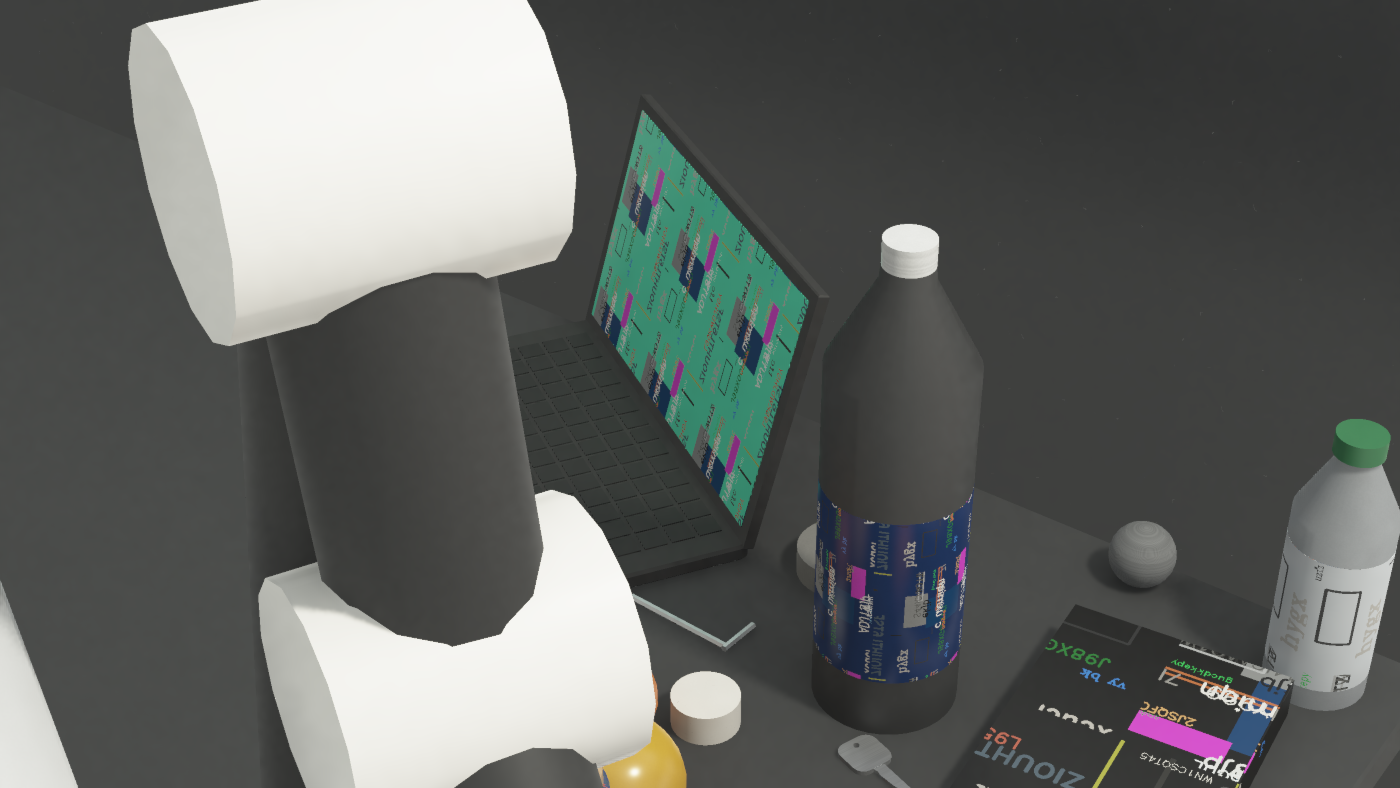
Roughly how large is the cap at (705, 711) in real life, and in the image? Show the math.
Actual size ≈ 4.5 cm
Edges: (705, 671), (705, 744)
Size in the image = 744 − 671 = 73 px
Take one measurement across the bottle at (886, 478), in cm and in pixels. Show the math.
Actual size ≈ 8.6 cm
Edges: (818, 476), (973, 482)
Size in the image = √((973 − 818)² + (482 − 476)²) = 155 px
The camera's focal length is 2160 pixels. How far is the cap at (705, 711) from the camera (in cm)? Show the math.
Distance = focal length × actual size ÷ size in the image = 2160 × 4.5 ÷ 73 = 133.2 cm
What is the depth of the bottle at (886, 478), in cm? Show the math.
Distance = focal length × actual size ÷ size in the image = 2160 × 8.6 ÷ 155 = 119.8 cm
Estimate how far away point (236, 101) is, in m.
0.592
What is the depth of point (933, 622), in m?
1.234
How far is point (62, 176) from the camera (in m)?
1.855
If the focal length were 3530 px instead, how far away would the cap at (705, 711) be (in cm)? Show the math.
Distance = focal length × actual size ÷ size in the image = 3530 × 4.5 ÷ 73 = 217.6 cm
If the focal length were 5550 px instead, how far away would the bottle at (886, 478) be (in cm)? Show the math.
Distance = focal length × actual size ÷ size in the image = 5550 × 8.6 ÷ 155 = 307.9 cm
